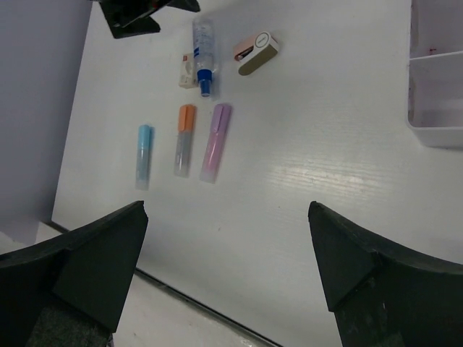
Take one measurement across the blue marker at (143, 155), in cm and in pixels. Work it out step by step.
Actual size ≈ 11.6 cm
Edge pixels: (140, 189), (146, 125)
Size in pixels = √((146 − 140)² + (189 − 125)²) = 64 px
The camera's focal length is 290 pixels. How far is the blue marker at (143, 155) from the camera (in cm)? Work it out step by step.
Distance from the camera = focal length × actual size ÷ size in pixels = 290 × 11.6 ÷ 64 = 52.6 cm
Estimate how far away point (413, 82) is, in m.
0.215
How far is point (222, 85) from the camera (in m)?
0.432
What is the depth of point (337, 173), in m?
0.315
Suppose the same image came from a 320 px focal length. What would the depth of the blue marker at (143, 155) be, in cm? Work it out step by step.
Distance from the camera = focal length × actual size ÷ size in pixels = 320 × 11.6 ÷ 64 = 58.0 cm
